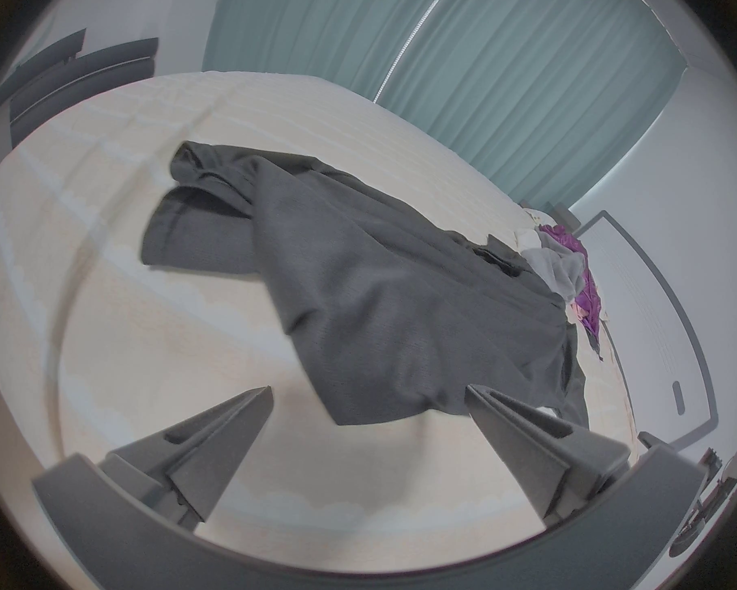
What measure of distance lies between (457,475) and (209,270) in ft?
0.66

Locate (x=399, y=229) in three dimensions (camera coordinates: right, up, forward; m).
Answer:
(0.027, 0.058, 0.181)

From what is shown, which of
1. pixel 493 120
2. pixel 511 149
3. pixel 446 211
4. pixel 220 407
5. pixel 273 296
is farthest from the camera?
pixel 511 149

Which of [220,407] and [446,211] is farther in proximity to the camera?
[446,211]

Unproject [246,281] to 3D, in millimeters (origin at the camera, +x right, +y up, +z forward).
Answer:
(-73, 8, 116)

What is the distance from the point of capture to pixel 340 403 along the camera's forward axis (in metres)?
0.10

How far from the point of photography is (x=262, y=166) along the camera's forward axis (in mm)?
133

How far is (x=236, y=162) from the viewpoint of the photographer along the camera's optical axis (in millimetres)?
127

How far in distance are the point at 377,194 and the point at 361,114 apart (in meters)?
0.52

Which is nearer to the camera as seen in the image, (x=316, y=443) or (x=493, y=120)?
(x=316, y=443)

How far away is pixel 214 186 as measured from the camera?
0.384 feet

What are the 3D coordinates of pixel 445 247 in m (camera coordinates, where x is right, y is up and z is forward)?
(0.079, 0.048, 0.204)

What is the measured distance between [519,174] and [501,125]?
0.38 metres

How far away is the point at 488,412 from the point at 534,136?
5.776 ft

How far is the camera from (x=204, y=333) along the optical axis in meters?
0.09

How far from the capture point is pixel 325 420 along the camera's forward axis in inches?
3.85

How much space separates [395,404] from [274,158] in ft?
0.72

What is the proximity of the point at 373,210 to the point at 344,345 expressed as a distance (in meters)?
0.13

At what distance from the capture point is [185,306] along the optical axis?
91 mm

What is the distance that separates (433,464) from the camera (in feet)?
0.35

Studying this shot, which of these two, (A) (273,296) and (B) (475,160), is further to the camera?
(B) (475,160)

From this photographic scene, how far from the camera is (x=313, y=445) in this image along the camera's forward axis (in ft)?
0.29

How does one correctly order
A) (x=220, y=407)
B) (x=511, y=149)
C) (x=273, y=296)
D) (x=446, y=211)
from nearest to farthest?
(x=220, y=407), (x=273, y=296), (x=446, y=211), (x=511, y=149)
